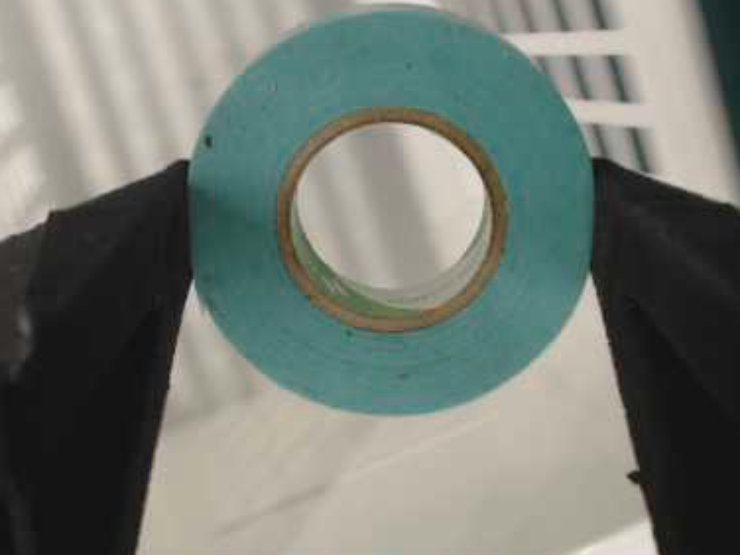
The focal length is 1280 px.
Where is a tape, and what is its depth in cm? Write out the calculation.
Position in the image: (353, 345)
Opposite edges: (390, 6), (390, 412)
Size in pixels = 412 - 6 = 406 px
Real size ≈ 5.1 cm
Depth = focal length · real size / size in pixels = 1280 · 5.1 / 406 = 16.1 cm
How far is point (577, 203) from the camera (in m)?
0.153
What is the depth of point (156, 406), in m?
0.138
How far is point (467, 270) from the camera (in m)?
0.164
